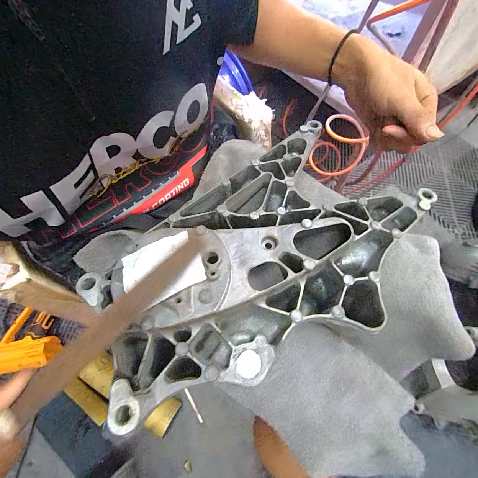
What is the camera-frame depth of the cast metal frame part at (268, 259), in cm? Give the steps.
Edge pixels: (107, 414), (418, 208)
Actual span across the line of sight ≈ 40.0 cm
Span in the image = √((418 - 107)² + (414 - 208)²) = 373 px
Focal length ≈ 230 px
Distance from the camera = focal length · actual span / span in the image = 230 · 40.0 / 373 = 24.7 cm
